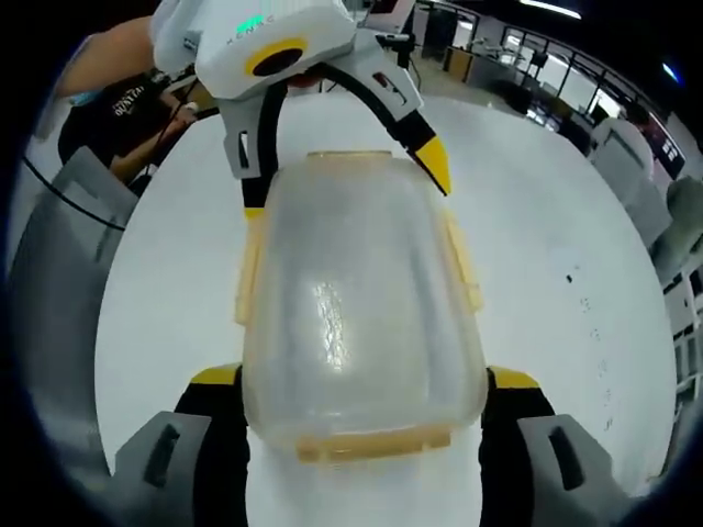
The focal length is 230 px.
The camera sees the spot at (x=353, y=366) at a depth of 3.4 inches.
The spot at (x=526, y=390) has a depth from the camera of 2.7 inches.
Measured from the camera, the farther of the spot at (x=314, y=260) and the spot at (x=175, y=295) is the spot at (x=175, y=295).
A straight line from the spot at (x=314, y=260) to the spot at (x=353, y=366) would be 2.0 inches long.
